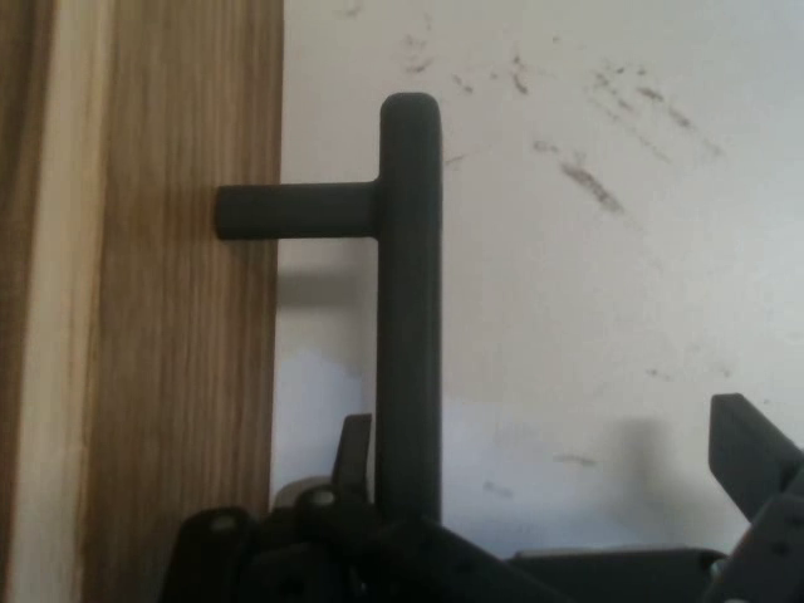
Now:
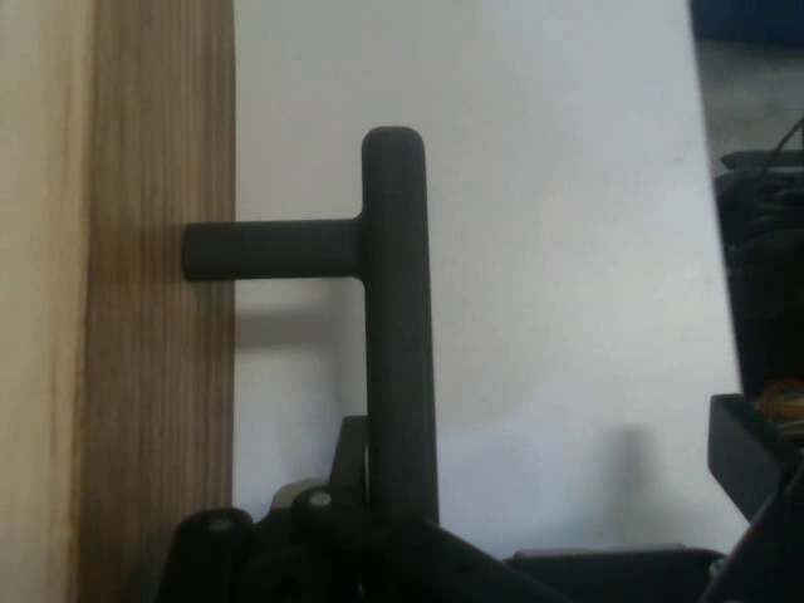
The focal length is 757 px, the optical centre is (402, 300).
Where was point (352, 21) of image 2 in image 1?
out of view
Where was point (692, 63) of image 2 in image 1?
out of view
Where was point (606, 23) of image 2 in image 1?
out of view
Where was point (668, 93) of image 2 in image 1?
out of view
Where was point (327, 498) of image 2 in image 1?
on the gripper
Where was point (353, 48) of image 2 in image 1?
out of view
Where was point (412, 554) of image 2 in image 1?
on the gripper
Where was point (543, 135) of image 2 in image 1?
out of view
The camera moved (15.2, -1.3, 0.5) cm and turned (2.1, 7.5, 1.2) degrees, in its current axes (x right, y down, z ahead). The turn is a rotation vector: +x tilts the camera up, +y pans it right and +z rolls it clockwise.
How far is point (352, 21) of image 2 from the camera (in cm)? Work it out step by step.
Same point in image 1: out of view, so can't triangulate
Depth ≈ 25.6 cm
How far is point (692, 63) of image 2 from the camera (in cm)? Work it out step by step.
Same point in image 1: out of view, so can't triangulate
Depth ≈ 25.4 cm
